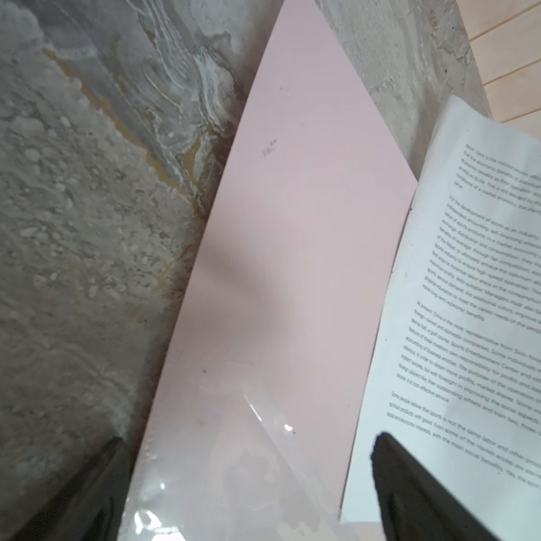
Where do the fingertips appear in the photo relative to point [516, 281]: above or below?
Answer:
below
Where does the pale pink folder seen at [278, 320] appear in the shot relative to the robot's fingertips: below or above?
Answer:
above
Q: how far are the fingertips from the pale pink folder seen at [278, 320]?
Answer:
5.7cm
